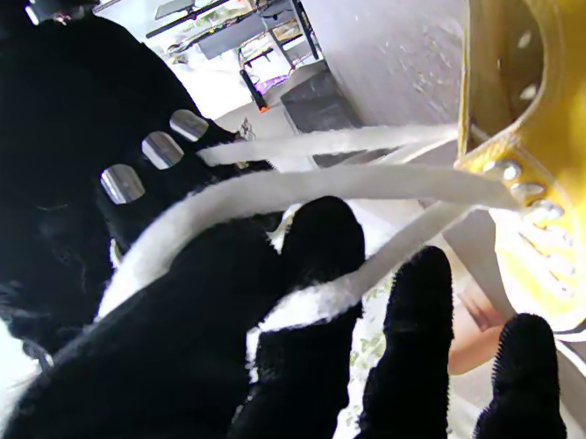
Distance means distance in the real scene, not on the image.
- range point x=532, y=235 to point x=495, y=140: 6 centimeters
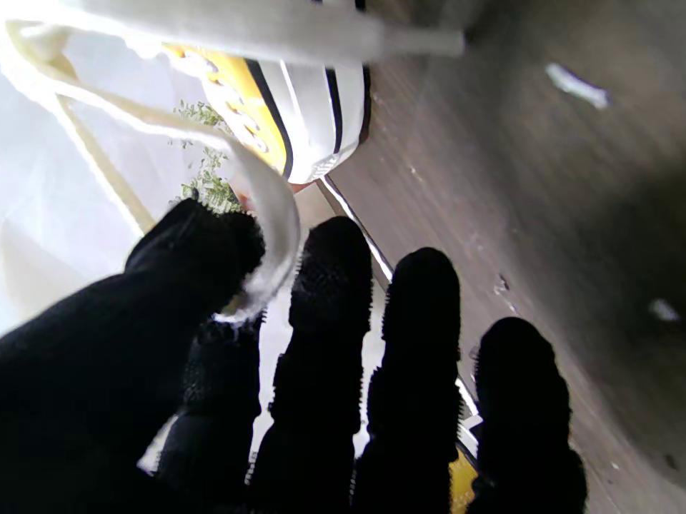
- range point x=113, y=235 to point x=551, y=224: 57 centimeters
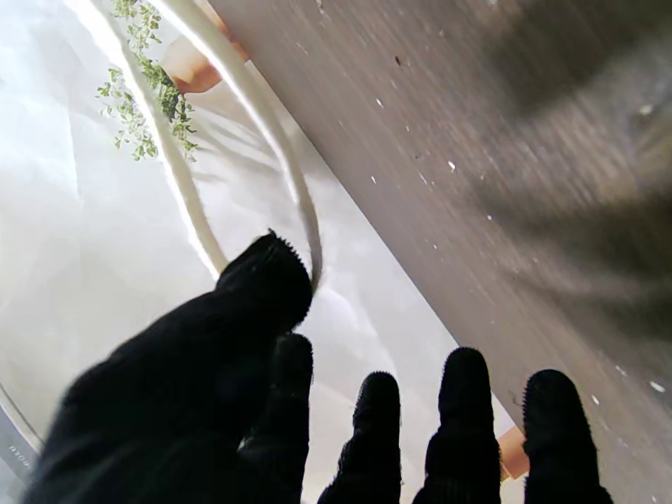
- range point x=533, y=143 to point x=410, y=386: 48 centimeters
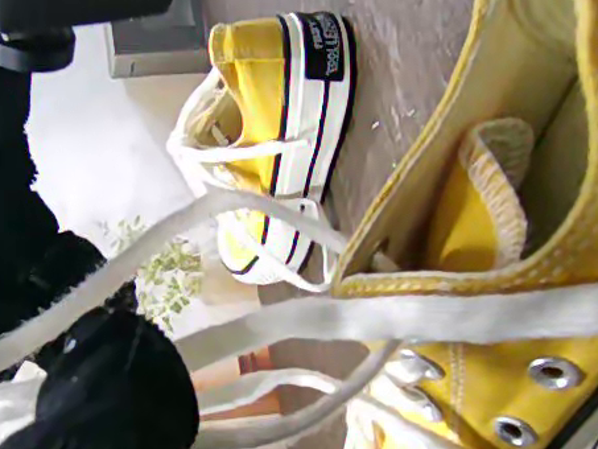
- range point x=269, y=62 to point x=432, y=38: 9 centimeters
